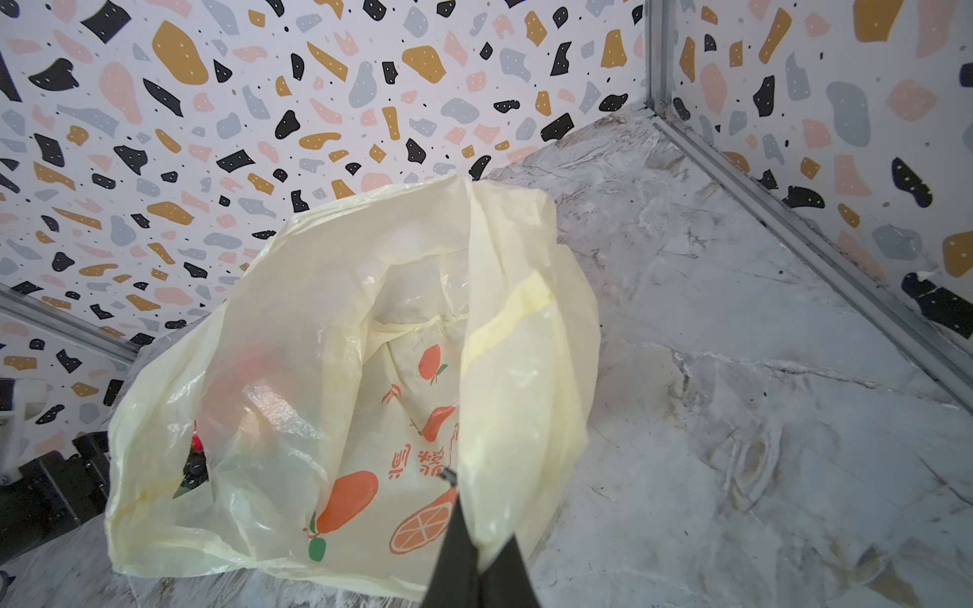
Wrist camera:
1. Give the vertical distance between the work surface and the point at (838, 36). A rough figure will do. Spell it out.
one hundred twenty-two millimetres
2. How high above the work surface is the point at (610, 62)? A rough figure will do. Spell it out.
sixty-one millimetres
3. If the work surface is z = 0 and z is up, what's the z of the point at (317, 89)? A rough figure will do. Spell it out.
two hundred twenty millimetres
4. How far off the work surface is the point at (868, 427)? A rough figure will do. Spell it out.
zero millimetres
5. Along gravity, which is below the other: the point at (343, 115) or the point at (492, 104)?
the point at (492, 104)
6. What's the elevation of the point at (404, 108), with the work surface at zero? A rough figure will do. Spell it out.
one hundred forty-three millimetres
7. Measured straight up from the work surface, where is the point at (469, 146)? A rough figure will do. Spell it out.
forty-five millimetres
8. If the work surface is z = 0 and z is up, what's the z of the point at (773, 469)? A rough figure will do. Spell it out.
zero millimetres
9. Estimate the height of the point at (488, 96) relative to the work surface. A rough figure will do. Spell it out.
one hundred millimetres
